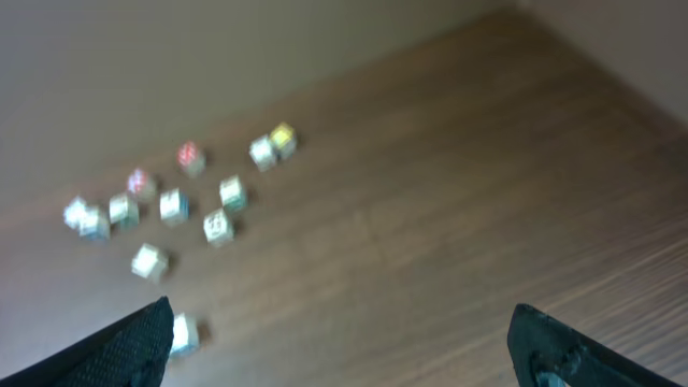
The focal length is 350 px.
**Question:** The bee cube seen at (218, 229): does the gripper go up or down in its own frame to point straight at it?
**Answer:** Shift down.

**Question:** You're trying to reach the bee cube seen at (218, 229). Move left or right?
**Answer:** Easy: left.

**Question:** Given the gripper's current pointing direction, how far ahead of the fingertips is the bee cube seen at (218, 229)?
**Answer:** Something like 0.361 m.

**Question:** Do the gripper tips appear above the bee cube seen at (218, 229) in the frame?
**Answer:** No.

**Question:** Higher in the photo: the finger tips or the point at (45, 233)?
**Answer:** In the photo, the point at (45, 233) appears higher than the finger tips.

